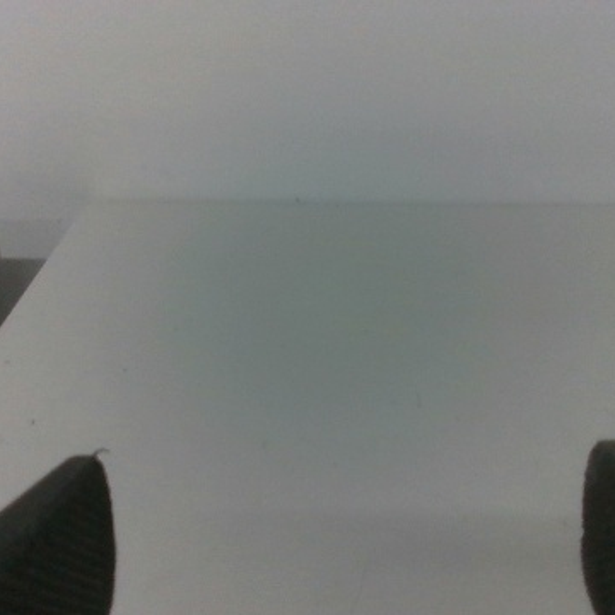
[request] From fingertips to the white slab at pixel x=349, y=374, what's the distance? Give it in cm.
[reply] about 30.9 cm
